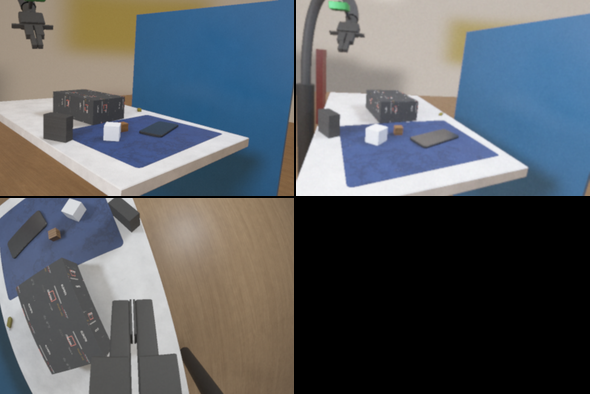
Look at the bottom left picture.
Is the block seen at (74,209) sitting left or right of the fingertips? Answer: left
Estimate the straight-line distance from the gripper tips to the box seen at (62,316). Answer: 8.8 inches
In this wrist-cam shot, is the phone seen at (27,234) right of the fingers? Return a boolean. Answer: false
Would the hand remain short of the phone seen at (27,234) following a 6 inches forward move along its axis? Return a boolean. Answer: true
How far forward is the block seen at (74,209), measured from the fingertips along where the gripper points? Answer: 12.0 inches
